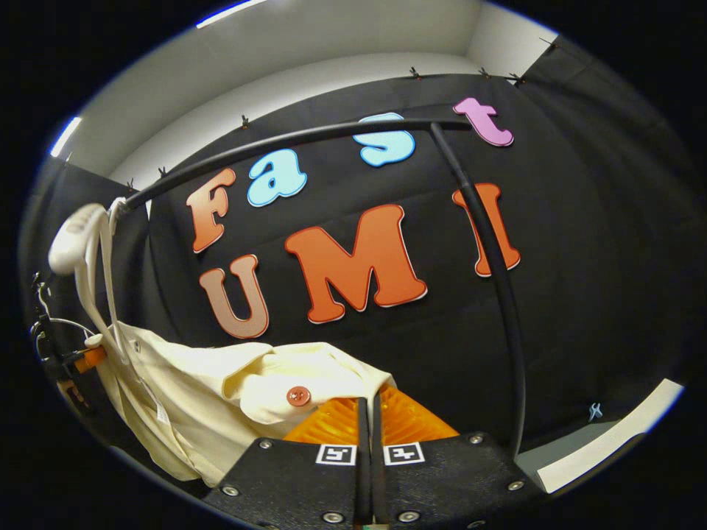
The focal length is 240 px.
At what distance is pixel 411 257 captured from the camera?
0.669m

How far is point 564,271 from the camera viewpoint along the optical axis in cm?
58.0

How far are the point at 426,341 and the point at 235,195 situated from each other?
925 millimetres

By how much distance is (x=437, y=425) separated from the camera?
7.6 centimetres

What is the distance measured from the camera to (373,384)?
0.119 meters

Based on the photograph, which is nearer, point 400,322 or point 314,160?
point 400,322

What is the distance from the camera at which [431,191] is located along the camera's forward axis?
67.2cm

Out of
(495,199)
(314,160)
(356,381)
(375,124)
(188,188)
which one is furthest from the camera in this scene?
(188,188)

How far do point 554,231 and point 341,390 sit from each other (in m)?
0.891

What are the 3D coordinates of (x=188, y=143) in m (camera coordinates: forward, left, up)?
(1.232, 1.280, 1.069)

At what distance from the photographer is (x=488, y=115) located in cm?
67.7

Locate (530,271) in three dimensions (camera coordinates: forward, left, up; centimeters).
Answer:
(60.6, -57.1, -1.9)

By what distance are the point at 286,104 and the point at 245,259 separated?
36.43 inches

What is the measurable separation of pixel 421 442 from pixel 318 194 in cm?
78.7

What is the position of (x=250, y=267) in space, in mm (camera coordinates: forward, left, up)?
(783, 366, -9)

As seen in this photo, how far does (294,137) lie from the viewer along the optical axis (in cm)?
21.3

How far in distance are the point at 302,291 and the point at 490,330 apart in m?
0.611

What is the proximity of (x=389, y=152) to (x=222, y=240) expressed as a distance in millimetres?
722

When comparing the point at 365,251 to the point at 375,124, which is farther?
the point at 365,251

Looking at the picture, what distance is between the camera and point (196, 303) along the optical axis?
83.3 cm

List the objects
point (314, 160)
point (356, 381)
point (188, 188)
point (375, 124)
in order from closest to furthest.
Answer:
point (356, 381) < point (375, 124) < point (314, 160) < point (188, 188)

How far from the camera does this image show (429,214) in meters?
0.667

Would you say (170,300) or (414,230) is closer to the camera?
(414,230)
